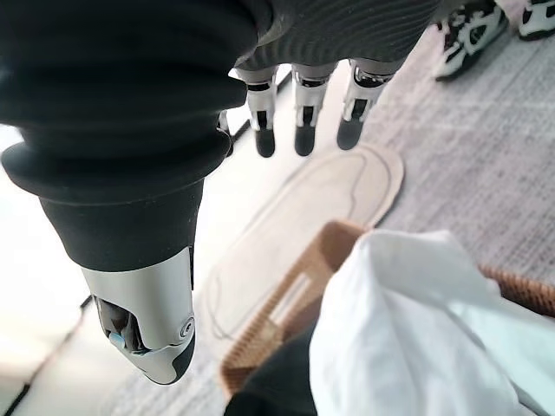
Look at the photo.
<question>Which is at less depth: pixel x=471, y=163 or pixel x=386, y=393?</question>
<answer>Pixel x=386, y=393 is closest.</answer>
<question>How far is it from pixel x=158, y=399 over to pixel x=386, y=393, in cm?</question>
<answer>Roughly 85.4 cm.</answer>
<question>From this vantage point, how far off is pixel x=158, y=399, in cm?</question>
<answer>Its depth is about 78.1 cm.</answer>
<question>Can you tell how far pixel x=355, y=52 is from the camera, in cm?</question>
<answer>Around 9.4 cm.</answer>
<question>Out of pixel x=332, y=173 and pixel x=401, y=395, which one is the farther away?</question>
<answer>Looks like pixel x=332, y=173.</answer>
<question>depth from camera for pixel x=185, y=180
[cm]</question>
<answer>Approximately 5.9 cm.</answer>
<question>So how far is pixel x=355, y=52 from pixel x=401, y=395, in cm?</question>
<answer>approx 16.1 cm</answer>
